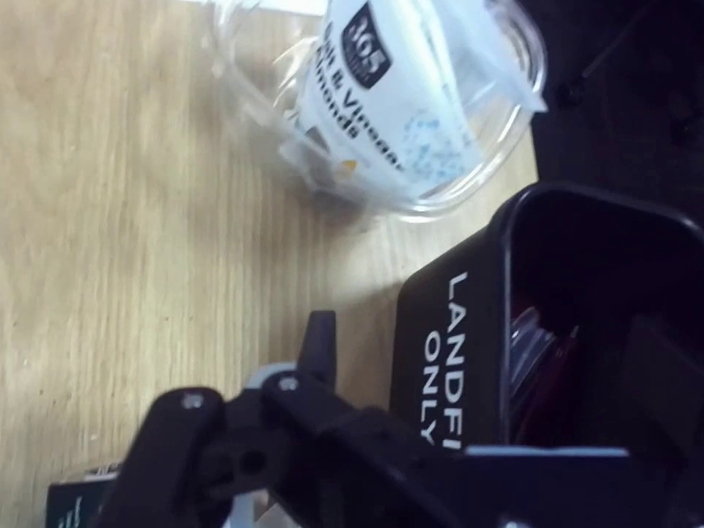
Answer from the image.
The z-distance from the camera to the almond bag seen at (386, 96) is 265 mm.
The z-distance from the camera to the black bin seen at (474, 294) is 236 mm.
The z-distance from the camera to pixel (166, 185) is 350 mm.
